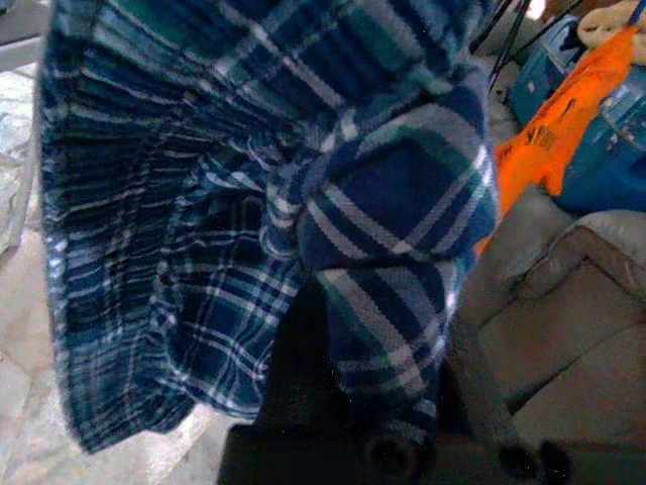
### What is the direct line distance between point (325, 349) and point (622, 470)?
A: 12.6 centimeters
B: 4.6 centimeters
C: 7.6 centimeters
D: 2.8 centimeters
B

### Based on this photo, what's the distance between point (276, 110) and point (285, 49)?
1.1 centimeters

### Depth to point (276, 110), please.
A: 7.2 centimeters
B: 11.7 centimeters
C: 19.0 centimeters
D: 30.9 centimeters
A

